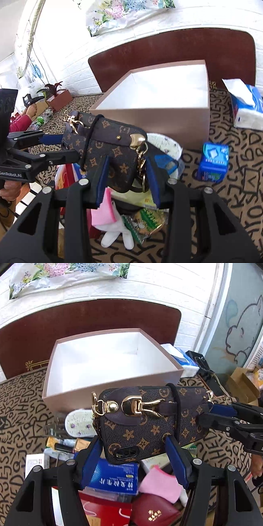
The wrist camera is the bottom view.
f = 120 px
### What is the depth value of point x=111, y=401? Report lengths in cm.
Looking through the camera, point x=111, y=401 is about 10.3cm away.

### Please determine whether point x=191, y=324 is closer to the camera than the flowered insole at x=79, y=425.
Nope.

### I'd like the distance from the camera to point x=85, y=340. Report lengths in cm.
The range from the camera to point x=85, y=340 is 37.9cm.

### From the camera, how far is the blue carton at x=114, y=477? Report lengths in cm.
The estimated depth of the blue carton at x=114, y=477 from the camera is 15.7cm.

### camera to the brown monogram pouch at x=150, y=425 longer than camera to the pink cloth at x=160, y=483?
Nope.

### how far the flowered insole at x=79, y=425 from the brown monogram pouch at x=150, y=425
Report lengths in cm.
The Euclidean distance from the flowered insole at x=79, y=425 to the brown monogram pouch at x=150, y=425 measures 15.5cm.

